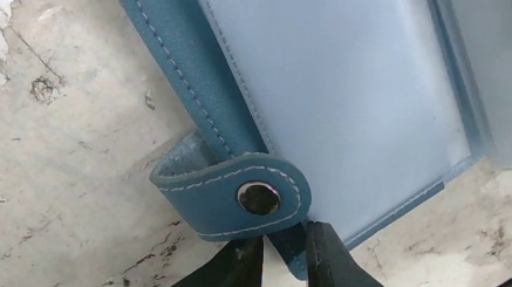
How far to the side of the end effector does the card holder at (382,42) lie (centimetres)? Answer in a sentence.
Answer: I need to move sideways to line up with the card holder at (382,42), and the move is 2.7 centimetres right.
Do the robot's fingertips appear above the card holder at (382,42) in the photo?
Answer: No.
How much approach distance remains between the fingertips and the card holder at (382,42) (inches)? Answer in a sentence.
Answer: Looking down the gripper's axis, the fingertips are behind the card holder at (382,42) by 1.2 inches.
